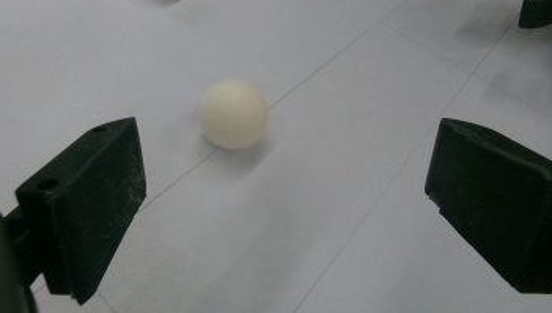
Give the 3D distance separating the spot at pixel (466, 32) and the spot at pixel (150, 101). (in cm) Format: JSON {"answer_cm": 29.7}
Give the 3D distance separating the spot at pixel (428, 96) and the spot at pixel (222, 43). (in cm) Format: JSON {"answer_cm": 16.4}
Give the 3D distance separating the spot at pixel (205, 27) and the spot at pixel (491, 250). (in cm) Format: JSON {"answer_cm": 25.6}
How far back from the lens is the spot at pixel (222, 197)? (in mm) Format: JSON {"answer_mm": 188}
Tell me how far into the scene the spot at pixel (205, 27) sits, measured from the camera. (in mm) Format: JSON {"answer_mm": 275}
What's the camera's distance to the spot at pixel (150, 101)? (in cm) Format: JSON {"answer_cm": 22.1}
